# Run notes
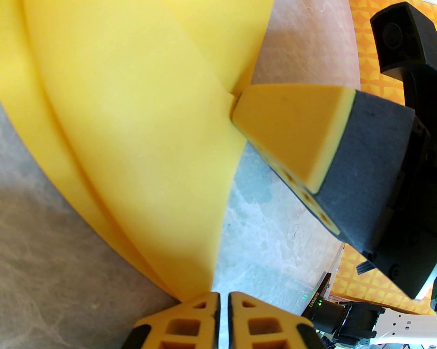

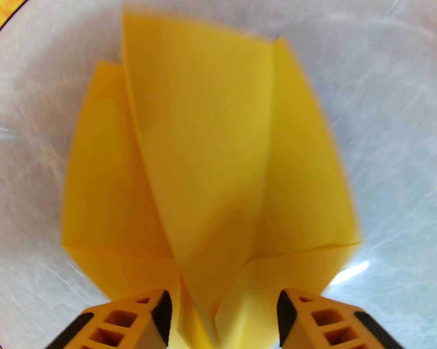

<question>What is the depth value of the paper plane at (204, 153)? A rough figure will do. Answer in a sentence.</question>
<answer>The distance from the camera to the paper plane at (204, 153) comes out to 10 centimetres.</answer>
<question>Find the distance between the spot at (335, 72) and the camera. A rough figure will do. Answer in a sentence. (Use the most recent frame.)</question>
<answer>The camera sees the spot at (335, 72) at a depth of 10 centimetres.</answer>
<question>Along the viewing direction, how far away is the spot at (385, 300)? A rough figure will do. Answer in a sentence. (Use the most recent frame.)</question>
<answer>Relative to the camera, the spot at (385, 300) sits at a depth of 10 centimetres.</answer>
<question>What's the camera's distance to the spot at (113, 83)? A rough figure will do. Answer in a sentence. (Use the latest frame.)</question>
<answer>The spot at (113, 83) sits 11 centimetres from the camera.</answer>
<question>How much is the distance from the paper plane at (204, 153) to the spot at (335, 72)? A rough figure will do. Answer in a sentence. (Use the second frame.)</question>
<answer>Going straight from the paper plane at (204, 153) to the spot at (335, 72) covers 8 centimetres.</answer>
